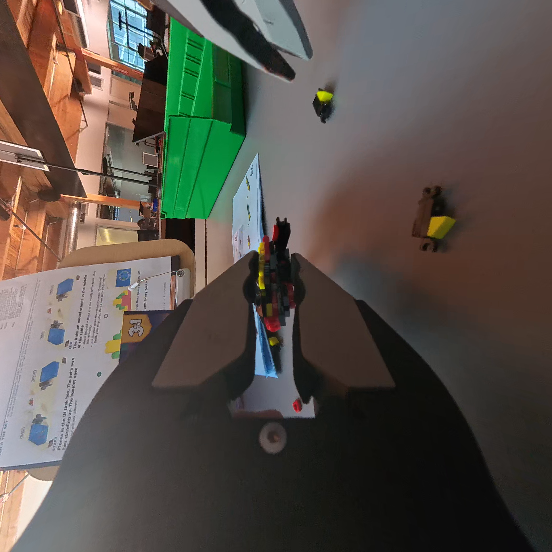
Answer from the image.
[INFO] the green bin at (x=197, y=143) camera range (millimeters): 328
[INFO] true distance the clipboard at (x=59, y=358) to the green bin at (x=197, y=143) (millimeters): 383
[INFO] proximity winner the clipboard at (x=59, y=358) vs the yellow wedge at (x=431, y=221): yellow wedge
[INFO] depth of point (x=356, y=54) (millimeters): 148
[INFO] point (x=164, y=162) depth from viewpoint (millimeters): 353
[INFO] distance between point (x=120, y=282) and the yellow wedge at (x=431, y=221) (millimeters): 440
